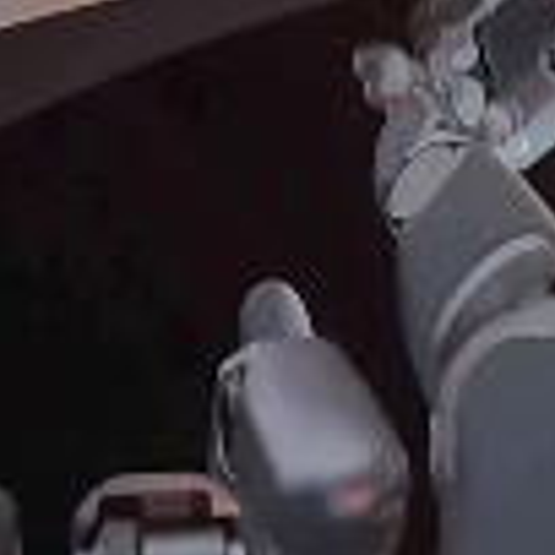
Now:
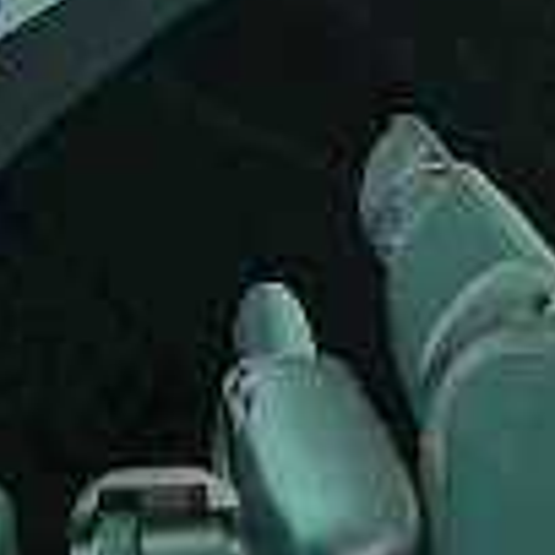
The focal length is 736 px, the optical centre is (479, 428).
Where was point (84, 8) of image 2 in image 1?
[38, 39]
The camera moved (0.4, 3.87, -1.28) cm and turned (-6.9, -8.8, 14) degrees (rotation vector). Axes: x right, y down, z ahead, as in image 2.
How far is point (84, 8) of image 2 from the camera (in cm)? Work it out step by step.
In image 1: (38, 39)
Lens distortion: too large to triangulate
Estimated depth: about 33.6 cm
